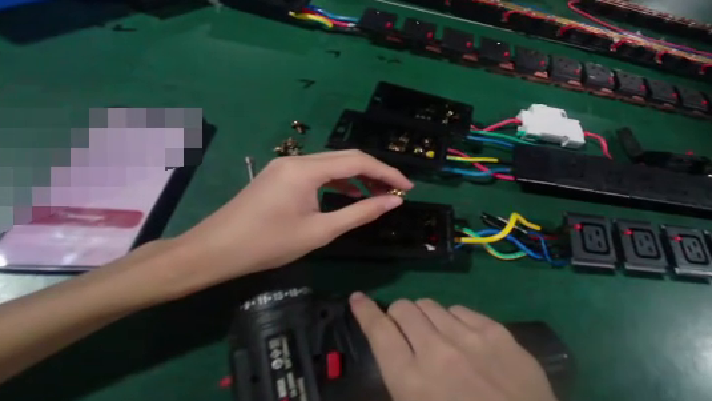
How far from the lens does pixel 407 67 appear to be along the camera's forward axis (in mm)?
490

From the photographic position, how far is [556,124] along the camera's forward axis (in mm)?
435

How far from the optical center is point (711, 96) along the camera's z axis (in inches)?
19.77

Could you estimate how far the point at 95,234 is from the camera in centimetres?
34.7

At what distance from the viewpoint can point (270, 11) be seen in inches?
19.55

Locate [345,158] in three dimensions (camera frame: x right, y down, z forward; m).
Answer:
(-0.006, -0.035, 0.274)

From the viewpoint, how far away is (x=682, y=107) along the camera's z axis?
499 mm

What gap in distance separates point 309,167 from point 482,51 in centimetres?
37.0

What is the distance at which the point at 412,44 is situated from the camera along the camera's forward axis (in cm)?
49.3

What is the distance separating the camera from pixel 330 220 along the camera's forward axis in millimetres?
273

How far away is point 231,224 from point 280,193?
0.108 feet

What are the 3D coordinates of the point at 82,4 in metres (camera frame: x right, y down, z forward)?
(-0.289, -0.277, 0.466)

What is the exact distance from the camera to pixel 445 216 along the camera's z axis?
349mm

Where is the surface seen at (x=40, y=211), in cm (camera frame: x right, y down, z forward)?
(-21.0, 0.3, 35.7)

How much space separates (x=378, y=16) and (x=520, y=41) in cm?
24.1

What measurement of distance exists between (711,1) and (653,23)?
0.353m
